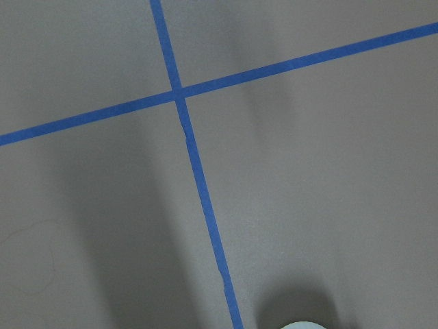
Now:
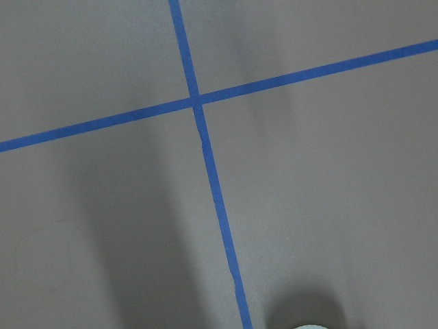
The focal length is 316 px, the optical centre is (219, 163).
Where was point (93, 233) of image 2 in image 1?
[76, 233]
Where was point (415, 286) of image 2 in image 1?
[408, 279]
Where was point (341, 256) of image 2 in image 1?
[332, 250]
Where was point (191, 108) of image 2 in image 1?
[173, 102]
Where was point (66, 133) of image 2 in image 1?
[44, 130]
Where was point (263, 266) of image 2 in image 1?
[252, 263]
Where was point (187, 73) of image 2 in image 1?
[168, 65]
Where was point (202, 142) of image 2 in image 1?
[186, 137]
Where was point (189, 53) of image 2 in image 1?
[170, 44]
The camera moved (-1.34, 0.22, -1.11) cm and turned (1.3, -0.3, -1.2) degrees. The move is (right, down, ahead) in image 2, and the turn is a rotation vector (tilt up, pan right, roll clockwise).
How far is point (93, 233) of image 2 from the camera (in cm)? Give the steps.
Same point in image 1: (76, 233)
Lens distortion: small
With the camera's turn undone = (76, 233) rotated by (-1.3, 0.3, 1.2) degrees = (76, 237)
Disparity in x = 76 − 93 = -17 px
Pixels from centre = 76 − 219 = -143 px
Depth = (focal length × move right − pixels from centre × move ahead) ÷ disparity = (316 × (-1.34) − (-143) × (-1.11)) ÷ (-17) = (-423.44 − 158.73) ÷ (-17) = -582.17 ÷ (-17) = 34.2 cm
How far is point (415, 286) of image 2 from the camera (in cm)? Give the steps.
Same point in image 1: (408, 279)
Lens distortion: small
With the camera's turn undone = (408, 279) rotated by (-1.3, 0.3, 1.2) degrees = (409, 292)
Disparity in x = 409 − 415 = -6 px, too small to triangulate
Estimated depth ≈ 33.8 cm
